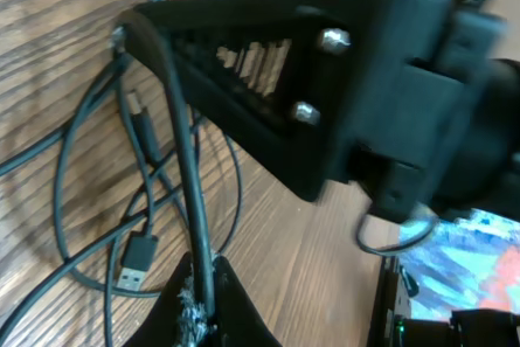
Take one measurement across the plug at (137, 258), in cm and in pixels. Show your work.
Real size ≈ 3.0 cm
Edge pixels: (128, 288), (145, 235)
Apparent size = √((145 - 128)² + (288 - 235)²) = 56 px
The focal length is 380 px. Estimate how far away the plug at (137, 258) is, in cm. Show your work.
Depth = focal length · real size / apparent size = 380 · 3.0 / 56 = 20.4 cm
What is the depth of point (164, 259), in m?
0.23
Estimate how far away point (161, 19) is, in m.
0.12
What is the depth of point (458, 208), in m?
0.14
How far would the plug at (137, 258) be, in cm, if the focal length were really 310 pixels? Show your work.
Depth = focal length · real size / apparent size = 310 · 3.0 / 56 = 16.6 cm
